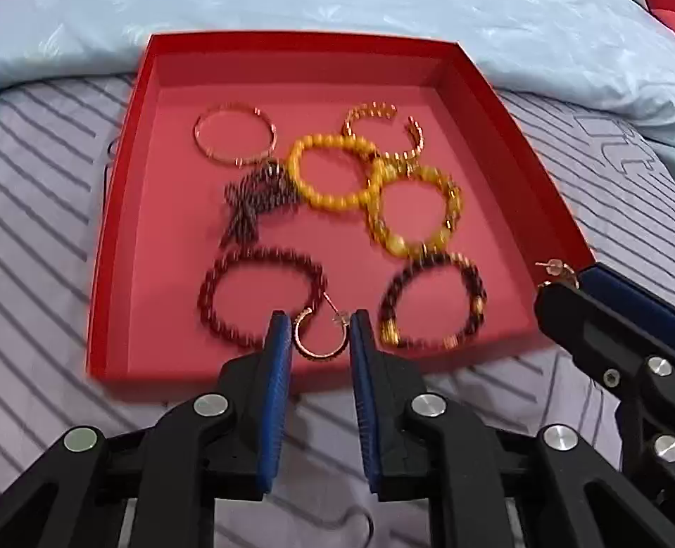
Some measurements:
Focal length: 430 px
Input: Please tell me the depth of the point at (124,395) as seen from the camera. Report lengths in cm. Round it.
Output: It's 16 cm away.
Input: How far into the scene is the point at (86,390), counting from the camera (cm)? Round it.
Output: I'd estimate 18 cm.
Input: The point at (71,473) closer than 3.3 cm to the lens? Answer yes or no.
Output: No.
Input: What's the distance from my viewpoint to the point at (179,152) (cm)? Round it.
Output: Depth: 26 cm.
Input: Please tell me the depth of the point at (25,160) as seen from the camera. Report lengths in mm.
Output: Somewhere near 235 mm.
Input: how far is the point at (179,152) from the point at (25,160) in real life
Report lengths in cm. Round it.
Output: 12 cm or so.
